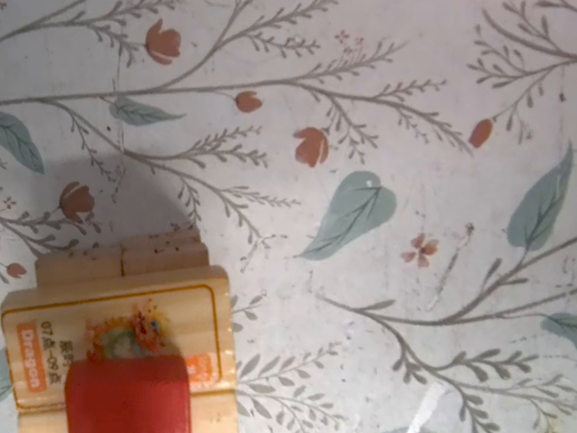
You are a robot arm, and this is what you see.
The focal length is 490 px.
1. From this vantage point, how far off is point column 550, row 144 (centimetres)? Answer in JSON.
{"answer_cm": 19.5}
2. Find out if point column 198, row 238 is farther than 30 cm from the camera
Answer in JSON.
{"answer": false}
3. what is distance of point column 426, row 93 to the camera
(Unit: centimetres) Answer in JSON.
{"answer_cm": 18.1}
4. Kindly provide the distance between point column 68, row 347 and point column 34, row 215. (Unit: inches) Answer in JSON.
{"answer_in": 2.1}
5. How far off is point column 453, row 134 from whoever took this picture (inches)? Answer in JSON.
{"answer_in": 7.3}
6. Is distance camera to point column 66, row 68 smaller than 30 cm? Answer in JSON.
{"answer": true}
